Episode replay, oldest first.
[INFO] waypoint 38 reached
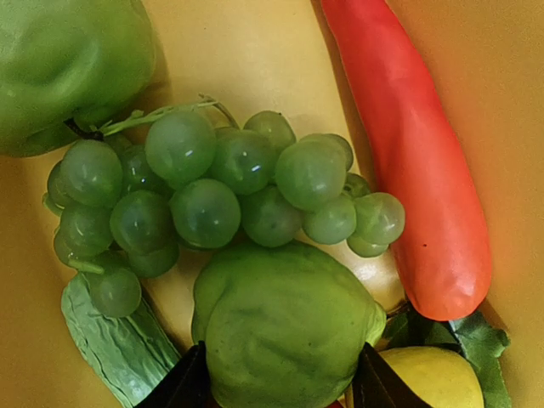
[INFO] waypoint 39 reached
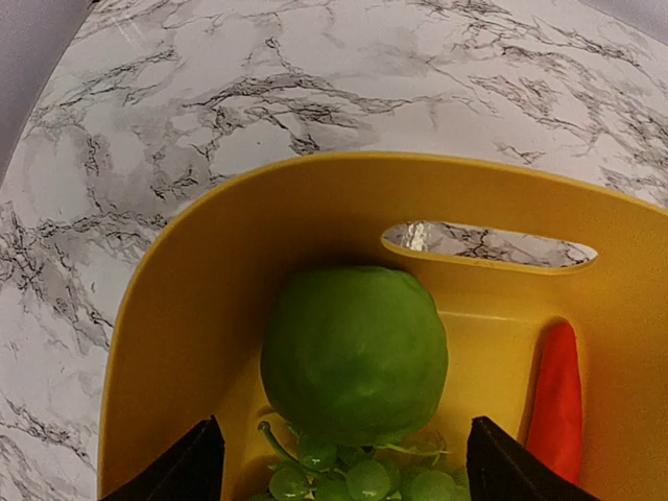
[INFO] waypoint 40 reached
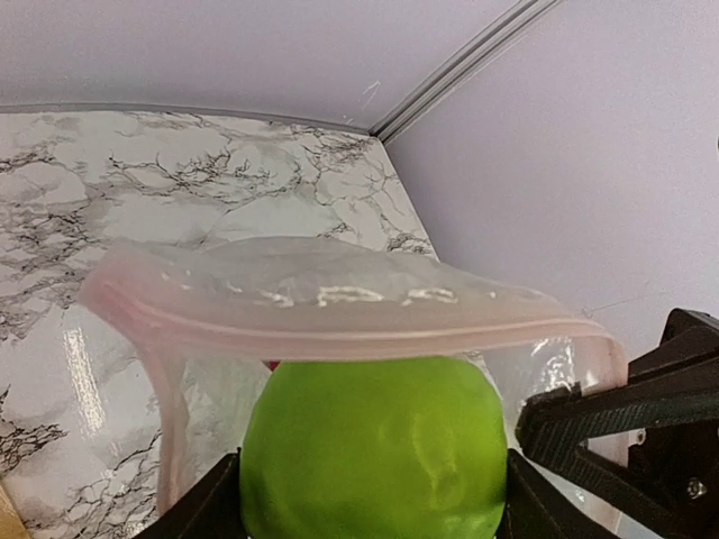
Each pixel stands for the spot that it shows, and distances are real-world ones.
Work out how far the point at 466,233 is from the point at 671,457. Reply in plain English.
I'd say 55.2 cm.
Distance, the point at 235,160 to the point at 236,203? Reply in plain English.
My estimate is 6.5 cm.
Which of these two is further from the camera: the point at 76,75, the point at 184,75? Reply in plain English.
The point at 184,75, I'd say.
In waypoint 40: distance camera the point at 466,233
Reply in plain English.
It's about 62.0 cm away.
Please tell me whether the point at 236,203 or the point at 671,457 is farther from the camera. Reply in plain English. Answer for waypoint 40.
I think the point at 236,203.
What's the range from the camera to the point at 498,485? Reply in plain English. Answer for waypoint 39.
It's 7.0 cm away.
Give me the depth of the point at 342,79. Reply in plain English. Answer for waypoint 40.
It's 51.3 cm away.
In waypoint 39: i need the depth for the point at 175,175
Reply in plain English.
Its depth is about 21.0 cm.
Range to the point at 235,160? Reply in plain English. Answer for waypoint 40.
About 42.4 cm.
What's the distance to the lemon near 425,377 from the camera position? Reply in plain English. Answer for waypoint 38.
Maybe 9.7 cm.
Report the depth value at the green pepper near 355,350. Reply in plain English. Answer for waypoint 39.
The camera is 10.8 cm from the green pepper near 355,350.
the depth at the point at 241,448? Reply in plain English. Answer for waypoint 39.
Looks like 15.7 cm.
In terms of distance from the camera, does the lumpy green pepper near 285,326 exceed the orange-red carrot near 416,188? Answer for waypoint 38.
No.
